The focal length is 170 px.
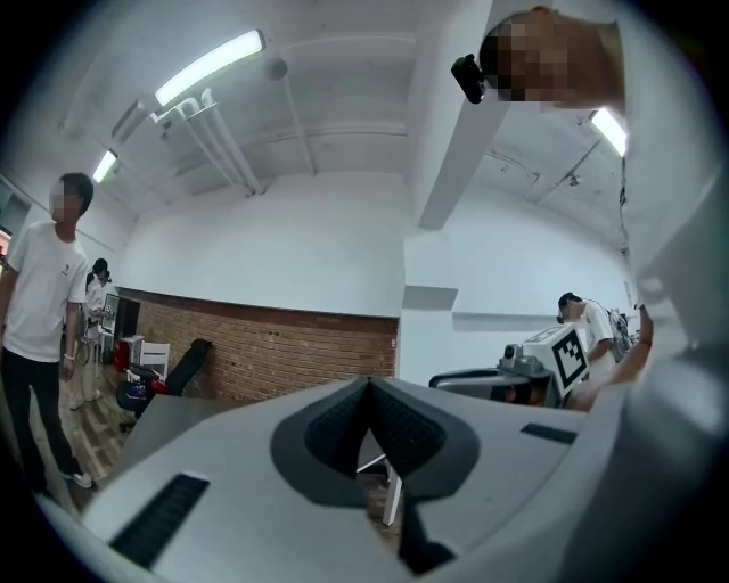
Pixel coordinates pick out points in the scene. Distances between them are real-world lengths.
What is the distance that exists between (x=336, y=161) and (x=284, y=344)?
2030 millimetres

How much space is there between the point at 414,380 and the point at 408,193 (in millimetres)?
1744

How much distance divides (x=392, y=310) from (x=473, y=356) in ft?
2.804

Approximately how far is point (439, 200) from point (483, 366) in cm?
142.8

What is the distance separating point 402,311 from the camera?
1.282 m

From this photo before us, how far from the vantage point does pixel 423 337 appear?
4.010 ft

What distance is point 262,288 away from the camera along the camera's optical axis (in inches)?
55.84

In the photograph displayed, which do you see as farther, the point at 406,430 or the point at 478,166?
the point at 478,166

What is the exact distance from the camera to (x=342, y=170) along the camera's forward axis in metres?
1.808

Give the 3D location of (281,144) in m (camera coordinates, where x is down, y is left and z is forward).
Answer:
(-1.627, 0.912, 1.431)

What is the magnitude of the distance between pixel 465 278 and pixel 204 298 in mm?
2552

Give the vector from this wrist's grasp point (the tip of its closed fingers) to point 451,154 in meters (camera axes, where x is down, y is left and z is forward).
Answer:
(-0.804, -0.462, 0.620)

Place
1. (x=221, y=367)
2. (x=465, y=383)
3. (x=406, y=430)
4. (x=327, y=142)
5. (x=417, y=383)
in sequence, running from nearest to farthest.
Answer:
(x=406, y=430) < (x=465, y=383) < (x=417, y=383) < (x=221, y=367) < (x=327, y=142)

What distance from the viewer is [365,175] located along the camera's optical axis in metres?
1.785

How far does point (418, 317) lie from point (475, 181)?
6.218ft

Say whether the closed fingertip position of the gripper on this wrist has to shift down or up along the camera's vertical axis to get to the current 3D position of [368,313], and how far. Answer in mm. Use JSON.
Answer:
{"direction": "down", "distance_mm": 118}

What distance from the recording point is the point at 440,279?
1.187 metres

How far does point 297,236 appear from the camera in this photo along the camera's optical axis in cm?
155.9

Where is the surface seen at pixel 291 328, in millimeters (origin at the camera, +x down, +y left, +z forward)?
(328, 663, 1455)

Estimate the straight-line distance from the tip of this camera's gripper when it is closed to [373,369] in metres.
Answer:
1.379

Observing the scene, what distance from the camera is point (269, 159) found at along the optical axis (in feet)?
5.276

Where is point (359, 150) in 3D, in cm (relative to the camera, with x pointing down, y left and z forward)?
(-153.5, 6.3, 156.0)

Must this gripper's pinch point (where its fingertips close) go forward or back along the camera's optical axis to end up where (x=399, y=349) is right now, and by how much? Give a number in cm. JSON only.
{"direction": "forward", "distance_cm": 115.1}

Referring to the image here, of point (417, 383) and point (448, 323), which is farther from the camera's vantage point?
point (448, 323)

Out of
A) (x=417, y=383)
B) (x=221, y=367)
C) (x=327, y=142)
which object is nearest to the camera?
(x=417, y=383)

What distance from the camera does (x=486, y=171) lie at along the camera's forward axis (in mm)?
1536

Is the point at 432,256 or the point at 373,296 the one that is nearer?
the point at 432,256
